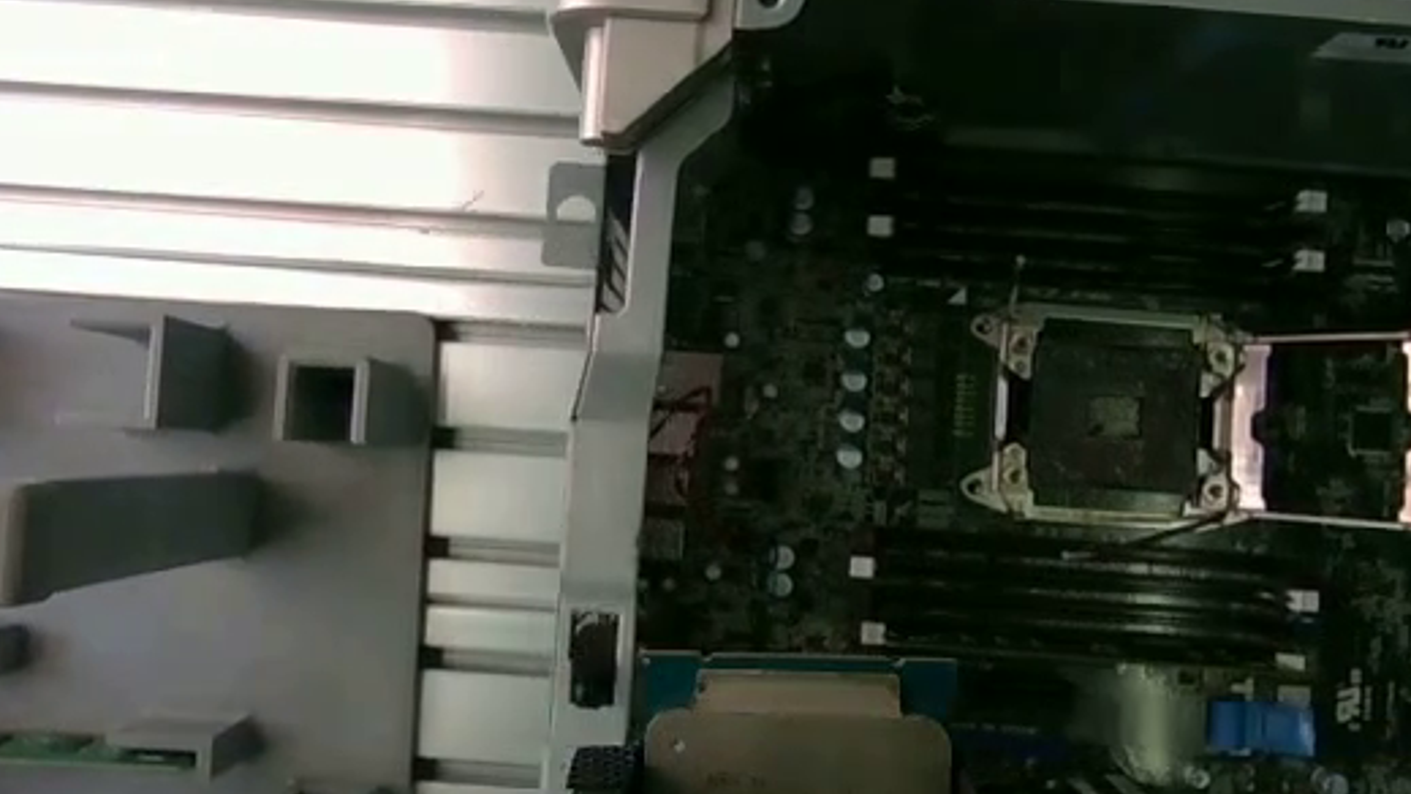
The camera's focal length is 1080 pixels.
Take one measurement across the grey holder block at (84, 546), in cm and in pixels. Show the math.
Physical span ≈ 2.8 cm
Endpoints: (82, 480), (86, 586)
Span in pixels = sqrt((86 - 82)^2 + (586 - 480)^2) = 106 px
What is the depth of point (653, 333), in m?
0.24
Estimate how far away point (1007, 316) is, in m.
0.38
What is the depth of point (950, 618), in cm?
36.9
